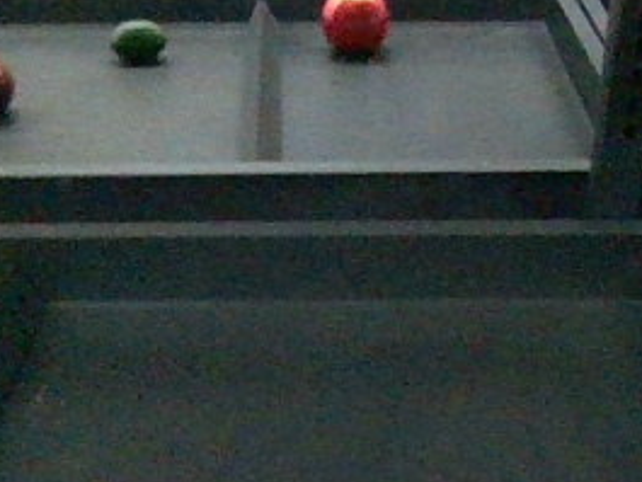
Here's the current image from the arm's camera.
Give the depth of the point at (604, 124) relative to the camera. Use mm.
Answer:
~870 millimeters
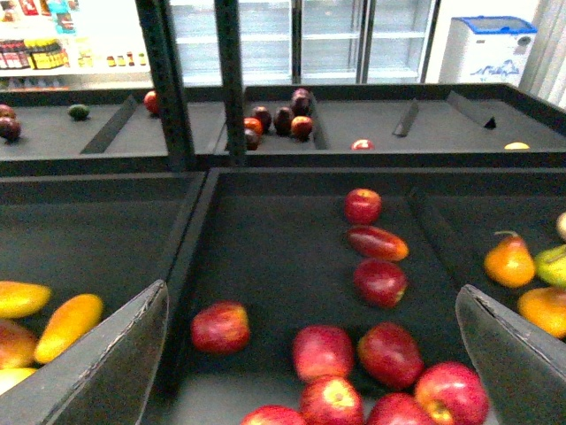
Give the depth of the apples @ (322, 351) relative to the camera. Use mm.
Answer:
~483 millimeters
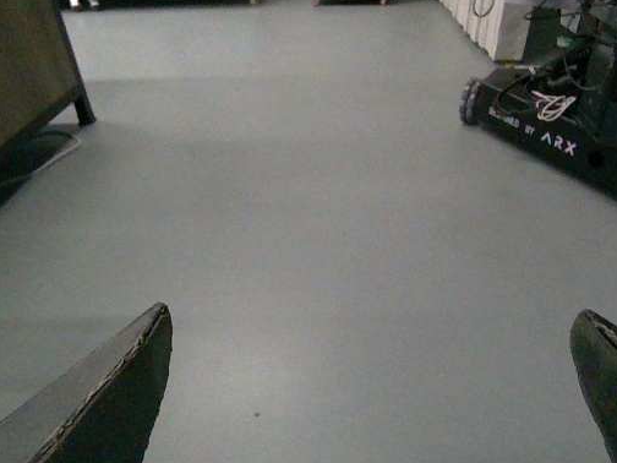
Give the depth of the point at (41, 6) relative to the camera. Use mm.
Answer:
~1384 millimeters
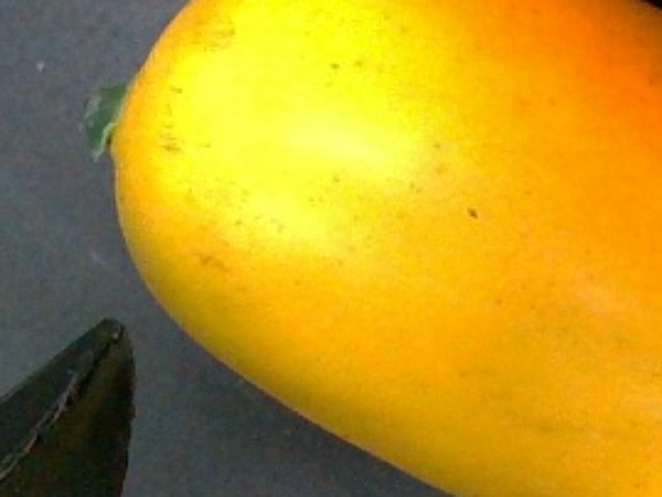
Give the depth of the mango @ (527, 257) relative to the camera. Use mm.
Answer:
~90 millimeters
